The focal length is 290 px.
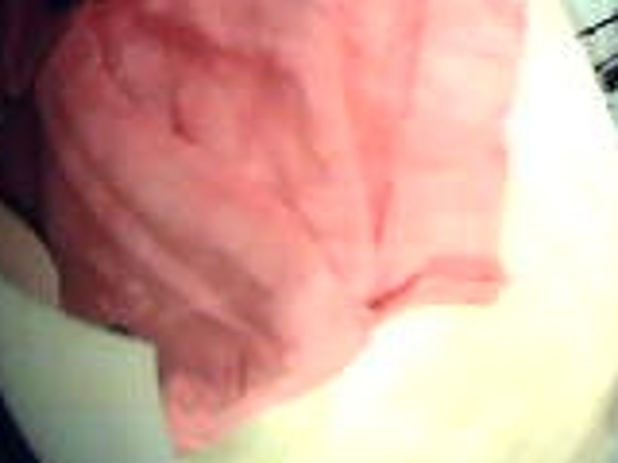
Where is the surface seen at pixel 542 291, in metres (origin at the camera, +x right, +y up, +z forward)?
(0.203, -0.070, 0.212)

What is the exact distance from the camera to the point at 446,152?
0.174 m

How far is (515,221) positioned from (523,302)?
3.13 inches

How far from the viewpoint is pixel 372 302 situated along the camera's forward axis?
7.45 inches

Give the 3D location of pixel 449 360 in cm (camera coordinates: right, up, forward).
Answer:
(10.3, -11.3, 22.0)

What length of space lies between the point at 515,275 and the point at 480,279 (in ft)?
0.163

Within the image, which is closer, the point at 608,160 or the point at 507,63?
the point at 507,63

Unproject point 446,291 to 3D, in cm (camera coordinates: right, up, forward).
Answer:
(9.0, -4.5, 19.0)

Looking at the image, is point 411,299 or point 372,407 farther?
point 372,407

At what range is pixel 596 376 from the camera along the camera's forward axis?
0.793 ft

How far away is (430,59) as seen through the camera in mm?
163

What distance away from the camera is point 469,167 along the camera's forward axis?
0.178 m

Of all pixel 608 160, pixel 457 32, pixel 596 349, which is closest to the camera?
pixel 457 32

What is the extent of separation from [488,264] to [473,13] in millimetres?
203

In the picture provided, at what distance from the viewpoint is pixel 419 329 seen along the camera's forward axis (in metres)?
0.213

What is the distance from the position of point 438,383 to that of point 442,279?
0.103 metres

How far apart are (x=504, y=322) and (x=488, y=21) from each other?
266 mm

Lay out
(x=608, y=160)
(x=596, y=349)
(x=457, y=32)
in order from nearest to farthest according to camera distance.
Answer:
(x=457, y=32) → (x=608, y=160) → (x=596, y=349)

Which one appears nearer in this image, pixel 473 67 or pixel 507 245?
pixel 473 67

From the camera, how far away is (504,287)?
209 mm

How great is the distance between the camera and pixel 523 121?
0.597 feet

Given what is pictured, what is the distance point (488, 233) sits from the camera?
18.8 cm

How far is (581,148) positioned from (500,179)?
12.4 centimetres
